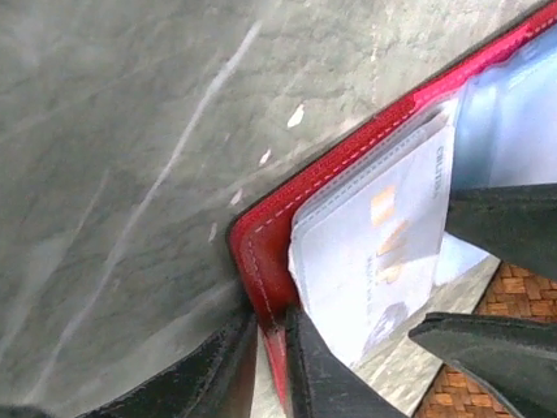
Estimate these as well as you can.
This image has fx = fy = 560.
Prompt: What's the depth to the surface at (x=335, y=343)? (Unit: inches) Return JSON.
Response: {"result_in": 6.8}

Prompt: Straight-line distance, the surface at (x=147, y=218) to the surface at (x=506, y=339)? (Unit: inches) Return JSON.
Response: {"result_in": 3.6}

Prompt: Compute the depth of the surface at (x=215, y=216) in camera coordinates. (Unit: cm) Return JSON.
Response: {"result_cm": 11.8}

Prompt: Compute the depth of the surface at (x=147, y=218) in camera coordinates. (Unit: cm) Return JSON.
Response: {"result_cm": 10.6}

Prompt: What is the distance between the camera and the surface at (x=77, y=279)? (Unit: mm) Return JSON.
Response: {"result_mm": 102}

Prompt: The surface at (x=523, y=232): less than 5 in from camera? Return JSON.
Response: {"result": false}

